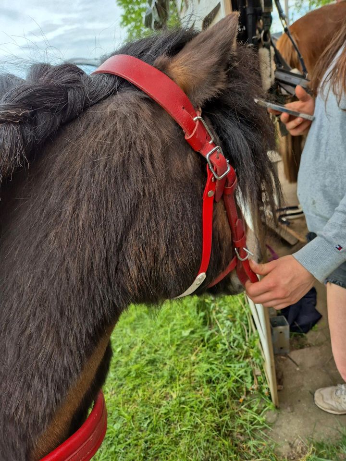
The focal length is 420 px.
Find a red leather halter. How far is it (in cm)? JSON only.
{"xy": [199, 144], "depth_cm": 59.3}
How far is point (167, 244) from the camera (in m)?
0.59
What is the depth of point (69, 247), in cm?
56.3
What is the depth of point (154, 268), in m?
0.60
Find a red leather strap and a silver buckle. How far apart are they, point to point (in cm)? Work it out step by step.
Red leather strap: at (207, 221), depth ~ 61.5 cm
Silver buckle: at (211, 166), depth ~ 60.1 cm
Difference in the image plane ~ 7.8 cm
Depth difference = 61.5 - 60.1 = 1.4 cm
Total distance = sqrt(difference in the image plane**2 + depth difference**2) = sqrt(7.8**2 + 1.4**2) = 7.9 cm
